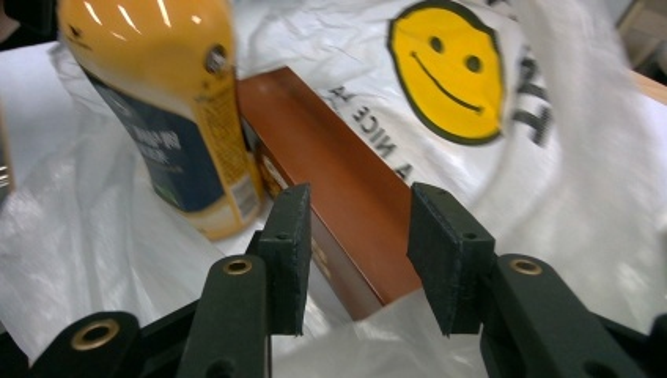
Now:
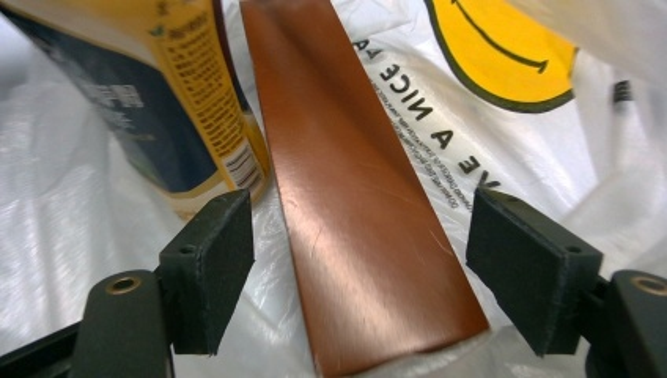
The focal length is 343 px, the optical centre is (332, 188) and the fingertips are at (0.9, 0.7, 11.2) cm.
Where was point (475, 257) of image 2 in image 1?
[412, 248]
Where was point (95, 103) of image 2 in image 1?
[142, 144]
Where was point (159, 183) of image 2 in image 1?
[178, 205]
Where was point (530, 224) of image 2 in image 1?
[444, 214]
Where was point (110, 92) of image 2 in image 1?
[158, 137]
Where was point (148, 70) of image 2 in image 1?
[188, 122]
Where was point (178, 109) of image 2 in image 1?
[204, 150]
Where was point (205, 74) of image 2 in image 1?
[226, 126]
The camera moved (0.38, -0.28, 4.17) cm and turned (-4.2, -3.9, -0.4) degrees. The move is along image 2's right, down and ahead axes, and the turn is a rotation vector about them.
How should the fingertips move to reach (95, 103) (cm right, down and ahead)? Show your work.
In image 1: (142, 144)
Lens distortion: small
Without the rotation = (142, 144) rotated by (4.2, 3.9, 0.4) degrees = (170, 119)
Shift in x = 170 - 95 = 75 px
Pixels from centre = 170 - 332 = -162 px
Depth = (focal length × move right - pixels from centre × move ahead) / shift = (343 × 0.38 - (-162) × 4.17) / 75 = (130.34 - (-675.54)) / 75 = 805.88 / 75 = 10.7 cm
Right of the camera = (x - centre x) × depth / focal length = (95 - 332) × 10.7 / 343 = -7.4 cm
Down from the camera = (y - centre y) × depth / focal length = (103 - 188) × 10.7 / 343 = -2.7 cm
Offset = (right, down, depth) - fingertips = (-7.4, -2.7, 10.7) - (0.9, 0.7, 11.2) = (-8.3, -3.4, -0.5) cm
If I closed now, would that point be between the fingertips? no
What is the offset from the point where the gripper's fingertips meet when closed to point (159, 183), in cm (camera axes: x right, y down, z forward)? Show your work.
In image 1: (178, 205)
Lens distortion: small
Without the rotation = (178, 205) rotated by (4.2, 3.9, 0.4) degrees = (205, 179)
Shift in x = 205 - 159 = 46 px
Pixels from centre = 205 - 332 = -127 px
Depth = (focal length × move right - pixels from centre × move ahead) / shift = (343 × 0.38 - (-127) × 4.17) / 46 = (130.34 - (-529.59)) / 46 = 659.93 / 46 = 14.3 cm
Right of the camera = (x - centre x) × depth / focal length = (159 - 332) × 14.3 / 343 = -7.2 cm
Down from the camera = (y - centre y) × depth / focal length = (183 - 188) × 14.3 / 343 = -0.2 cm
Offset = (right, down, depth) - fingertips = (-7.2, -0.2, 14.3) - (0.9, 0.7, 11.2) = (-8.1, -0.9, 3.1) cm
If I closed now, would that point be between the fingertips? no
